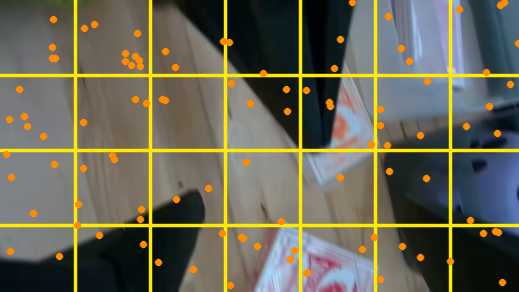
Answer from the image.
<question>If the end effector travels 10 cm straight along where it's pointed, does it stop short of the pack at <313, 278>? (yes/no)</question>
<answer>no</answer>
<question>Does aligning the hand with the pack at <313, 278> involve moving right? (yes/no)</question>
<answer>yes</answer>
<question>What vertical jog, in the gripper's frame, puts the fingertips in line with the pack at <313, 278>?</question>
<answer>9.0 cm down in the tool frame.</answer>
